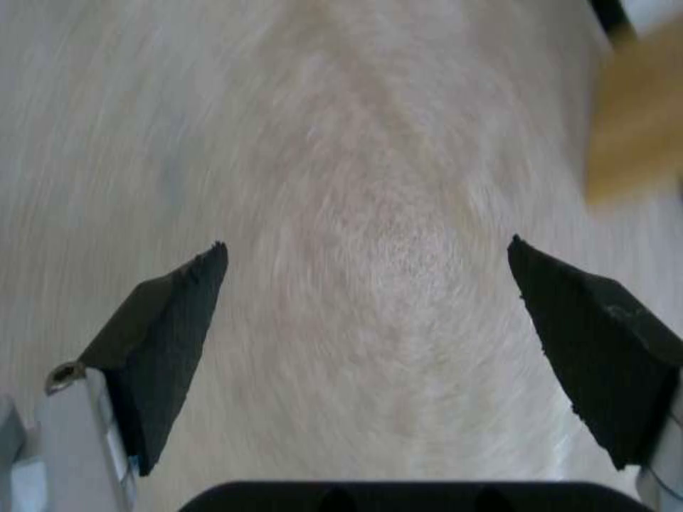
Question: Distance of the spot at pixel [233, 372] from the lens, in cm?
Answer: 28.4 cm

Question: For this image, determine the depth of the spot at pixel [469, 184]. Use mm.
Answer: 494 mm

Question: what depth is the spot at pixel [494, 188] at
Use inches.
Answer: 20.7 in

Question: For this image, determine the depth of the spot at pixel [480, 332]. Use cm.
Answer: 46.0 cm

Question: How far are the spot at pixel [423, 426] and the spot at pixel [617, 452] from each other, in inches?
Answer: 12.7 in

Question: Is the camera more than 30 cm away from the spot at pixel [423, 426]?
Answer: yes

